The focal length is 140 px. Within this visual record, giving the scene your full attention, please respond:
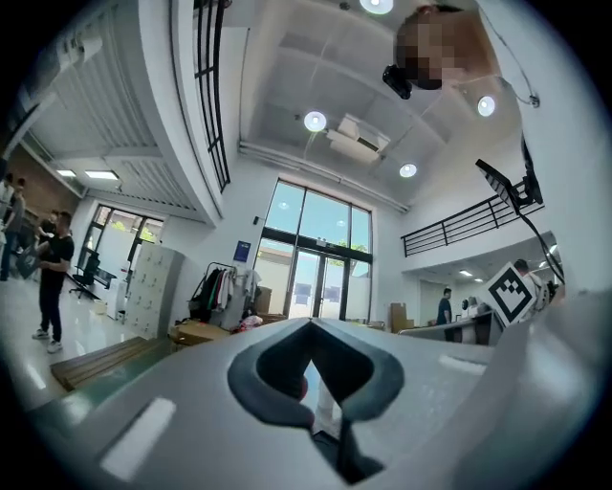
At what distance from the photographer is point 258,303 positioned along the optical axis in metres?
2.764

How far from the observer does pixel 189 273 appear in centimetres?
239.1

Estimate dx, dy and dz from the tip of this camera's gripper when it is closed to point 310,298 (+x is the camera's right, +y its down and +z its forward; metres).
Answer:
(0.028, 1.209, 3.295)

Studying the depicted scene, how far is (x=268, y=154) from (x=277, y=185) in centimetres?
88.3

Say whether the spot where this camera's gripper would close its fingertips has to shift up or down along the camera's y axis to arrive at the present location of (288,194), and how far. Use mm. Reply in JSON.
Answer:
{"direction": "up", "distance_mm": 1523}

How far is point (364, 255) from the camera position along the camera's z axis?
13.936 feet

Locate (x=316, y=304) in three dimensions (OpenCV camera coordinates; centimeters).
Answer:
(17.7, 143.6, 339.9)

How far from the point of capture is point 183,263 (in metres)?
2.381

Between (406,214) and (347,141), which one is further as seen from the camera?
(406,214)

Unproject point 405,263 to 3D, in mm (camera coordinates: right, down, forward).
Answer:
(3234, 573, 4272)

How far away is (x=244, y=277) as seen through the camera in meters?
2.595

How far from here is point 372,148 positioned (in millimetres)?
2789

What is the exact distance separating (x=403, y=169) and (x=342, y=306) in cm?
420.5

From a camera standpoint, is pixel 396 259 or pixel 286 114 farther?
pixel 396 259

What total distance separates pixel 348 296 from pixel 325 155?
170.68 inches

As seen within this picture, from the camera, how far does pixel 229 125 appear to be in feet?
7.406

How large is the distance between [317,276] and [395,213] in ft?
12.741

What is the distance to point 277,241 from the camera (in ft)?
11.427

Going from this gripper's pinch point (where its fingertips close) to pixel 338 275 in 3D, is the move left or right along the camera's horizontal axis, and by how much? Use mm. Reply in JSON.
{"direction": "right", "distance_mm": 811}

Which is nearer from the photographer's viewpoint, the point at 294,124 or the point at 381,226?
the point at 294,124

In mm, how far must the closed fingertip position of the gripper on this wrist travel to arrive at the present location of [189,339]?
2024

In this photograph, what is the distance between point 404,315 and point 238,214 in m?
5.275

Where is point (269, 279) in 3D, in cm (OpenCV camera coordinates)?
(-90.1, 76.3, 317.3)

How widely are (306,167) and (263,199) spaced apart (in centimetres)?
150.1

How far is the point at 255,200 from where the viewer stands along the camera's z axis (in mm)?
3325
